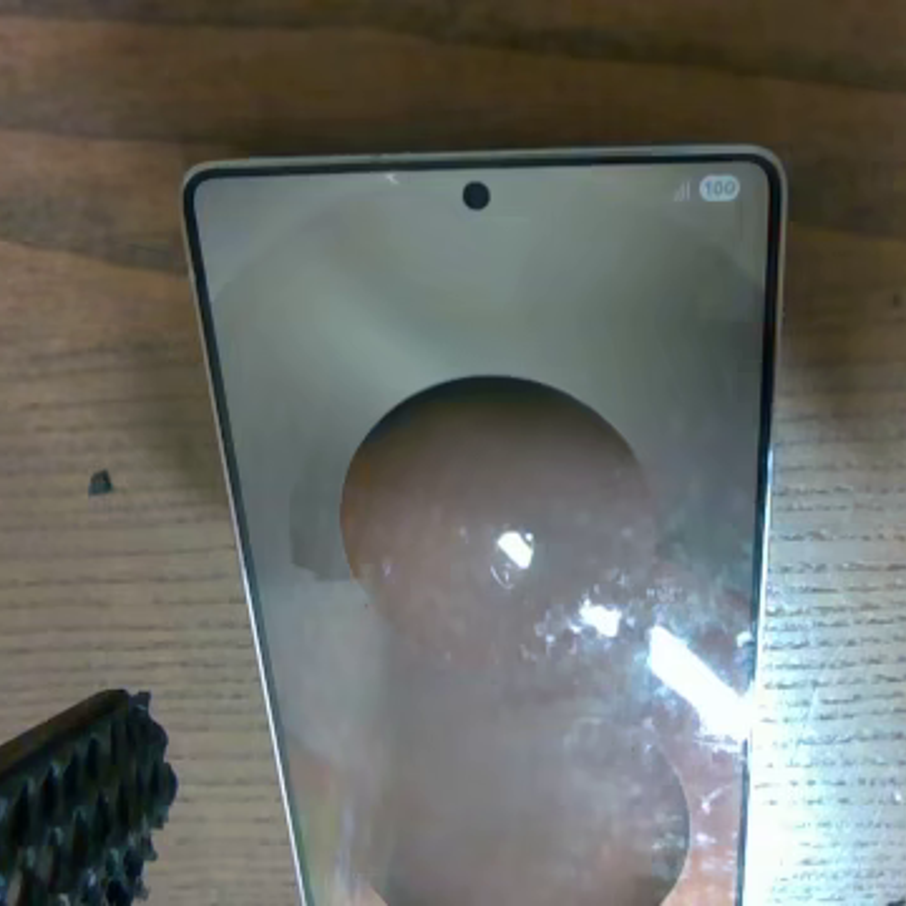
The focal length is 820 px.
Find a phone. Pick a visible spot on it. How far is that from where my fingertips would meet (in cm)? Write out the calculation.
Where the fingertips would meet: at (570, 743), depth ≈ 9.5 cm
Phone: at (489, 315), depth ≈ 10.7 cm
Forward = object depth - fingertip depth = 10.7 - 9.5 = 1.2 cm
Right of the fingertips ≈ -1.1 cm
Down from the fingertips ≈ -5.2 cm
Straight-line distance = √(forward² + right² + down²) = √(1.2² + (-1.1)² + (-5.2)²) = 5.4 cm
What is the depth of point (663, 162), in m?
0.101
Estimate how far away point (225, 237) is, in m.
0.103
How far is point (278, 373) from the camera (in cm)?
10.9
